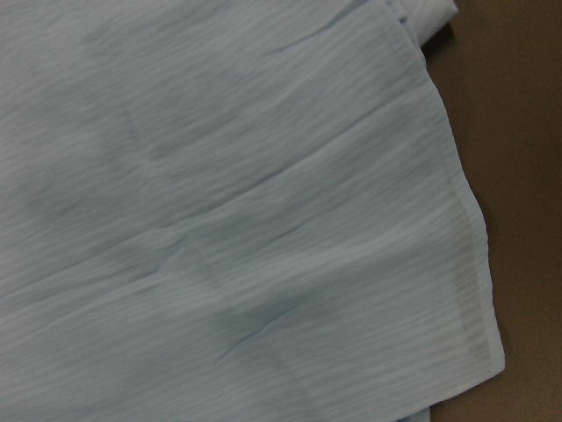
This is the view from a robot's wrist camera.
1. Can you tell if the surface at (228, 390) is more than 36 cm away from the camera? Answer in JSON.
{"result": false}
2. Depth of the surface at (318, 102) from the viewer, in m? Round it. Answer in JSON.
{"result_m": 0.22}
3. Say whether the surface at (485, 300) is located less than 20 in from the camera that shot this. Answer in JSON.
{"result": true}
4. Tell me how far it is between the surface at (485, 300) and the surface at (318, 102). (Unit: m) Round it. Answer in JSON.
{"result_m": 0.13}
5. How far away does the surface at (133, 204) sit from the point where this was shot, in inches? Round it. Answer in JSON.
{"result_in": 9}
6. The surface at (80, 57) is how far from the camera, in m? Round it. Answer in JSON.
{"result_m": 0.25}
